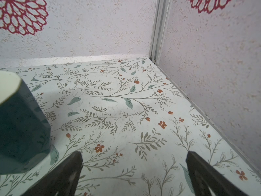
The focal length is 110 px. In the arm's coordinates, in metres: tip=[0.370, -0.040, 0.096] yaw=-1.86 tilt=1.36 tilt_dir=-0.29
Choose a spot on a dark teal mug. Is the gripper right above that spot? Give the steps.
Dark teal mug: at (13, 127)
Where the gripper would land: (131, 188)
Offset right in the picture ≈ -0.121 m
Offset up in the picture ≈ 0.025 m
Picture right, in the arm's axes = (cos(yaw), sin(yaw)) = (cos(-1.86), sin(-1.86)) = (-0.285, -0.958)
Picture up, in the arm's axes = (-sin(yaw), cos(yaw)) = (0.958, -0.285)
Move = offset right × picture right + offset up × picture up = -0.121 × (-0.285, -0.958) + 0.025 × (0.958, -0.285) = (0.058, 0.109) m
Target = tip + move = (0.370, -0.040) + (0.058, 0.109) = (0.428, 0.069) m
Distance to move = √(0.058² + 0.109²) = 0.123 m
Lined up (within 0.02 m)? 0.123 ≥ 0.02, so no
